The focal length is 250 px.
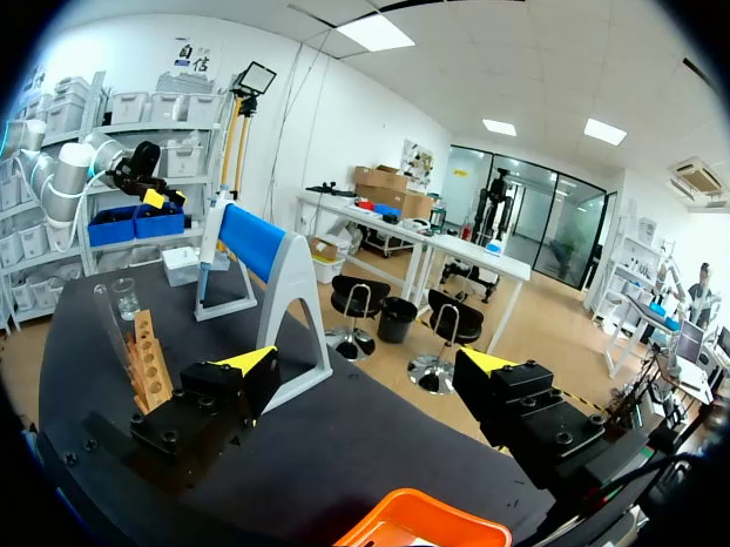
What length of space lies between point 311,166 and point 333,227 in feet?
3.149

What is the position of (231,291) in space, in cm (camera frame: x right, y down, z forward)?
(-36.4, 5.2, 60.7)

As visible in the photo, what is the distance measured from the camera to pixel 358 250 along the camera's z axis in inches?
141.53

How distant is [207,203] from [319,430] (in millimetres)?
2329

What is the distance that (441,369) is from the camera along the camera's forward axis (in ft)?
4.850

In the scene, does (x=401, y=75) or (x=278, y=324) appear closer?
(x=278, y=324)

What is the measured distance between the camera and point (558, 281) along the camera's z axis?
419.5 centimetres

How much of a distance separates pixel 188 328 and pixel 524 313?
3197 mm

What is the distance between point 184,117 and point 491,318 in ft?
11.135

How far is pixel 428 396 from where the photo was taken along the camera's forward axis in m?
1.337

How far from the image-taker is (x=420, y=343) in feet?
6.043

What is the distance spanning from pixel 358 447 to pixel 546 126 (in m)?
4.353

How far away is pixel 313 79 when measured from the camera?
224.6 centimetres

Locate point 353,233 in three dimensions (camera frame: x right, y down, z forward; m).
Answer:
(-0.149, -0.539, 3.272)

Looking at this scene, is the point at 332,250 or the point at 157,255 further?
the point at 332,250

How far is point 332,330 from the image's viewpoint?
5.853ft

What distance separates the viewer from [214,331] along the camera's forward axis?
1.489 ft

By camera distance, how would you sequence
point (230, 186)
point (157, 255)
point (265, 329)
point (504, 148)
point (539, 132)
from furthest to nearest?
point (504, 148)
point (539, 132)
point (230, 186)
point (157, 255)
point (265, 329)

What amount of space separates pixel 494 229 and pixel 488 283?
0.682m

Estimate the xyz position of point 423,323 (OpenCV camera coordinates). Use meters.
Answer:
(0.507, 0.439, 2.104)

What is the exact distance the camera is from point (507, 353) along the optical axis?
5.952ft

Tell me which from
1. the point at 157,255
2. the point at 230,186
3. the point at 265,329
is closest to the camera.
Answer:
the point at 265,329

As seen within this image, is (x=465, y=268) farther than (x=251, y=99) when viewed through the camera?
Yes
